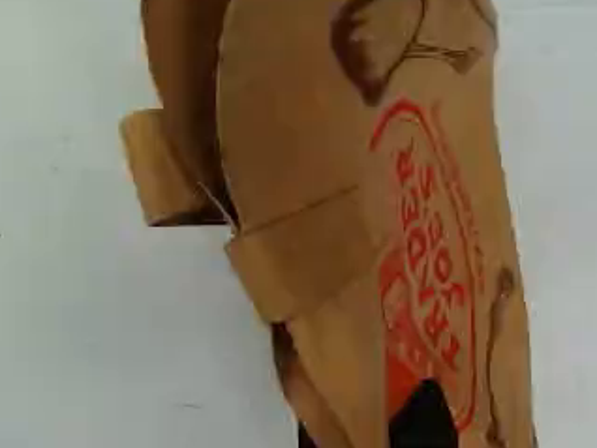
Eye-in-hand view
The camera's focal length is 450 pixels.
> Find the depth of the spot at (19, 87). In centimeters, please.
Around 41.4cm.
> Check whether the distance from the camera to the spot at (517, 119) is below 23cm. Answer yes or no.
no
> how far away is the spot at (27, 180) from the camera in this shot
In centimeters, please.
I'd estimate 42.0cm.
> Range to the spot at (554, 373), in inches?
Around 15.3in.
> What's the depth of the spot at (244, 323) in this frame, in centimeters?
About 41.2cm from the camera.
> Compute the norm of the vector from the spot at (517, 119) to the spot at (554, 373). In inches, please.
Straight line: 9.7in.
